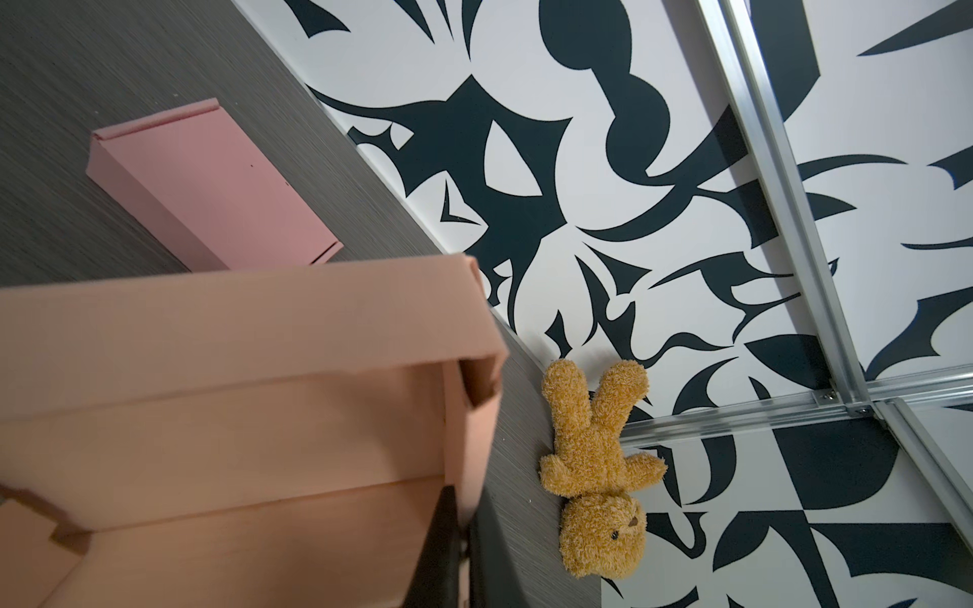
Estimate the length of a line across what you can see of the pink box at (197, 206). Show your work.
Physical size ≈ 11.0 cm
Edges: (159, 240), (261, 152)
Apparent size = sqrt((261 - 159)^2 + (240 - 152)^2) = 135 px
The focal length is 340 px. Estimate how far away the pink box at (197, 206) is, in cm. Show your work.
Distance from the camera = focal length * physical size / apparent size = 340 * 11.0 / 135 = 27.7 cm
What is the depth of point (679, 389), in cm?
66.6
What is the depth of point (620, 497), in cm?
51.3
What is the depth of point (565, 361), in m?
0.55
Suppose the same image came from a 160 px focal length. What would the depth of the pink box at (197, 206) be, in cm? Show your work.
Distance from the camera = focal length * physical size / apparent size = 160 * 11.0 / 135 = 13.0 cm
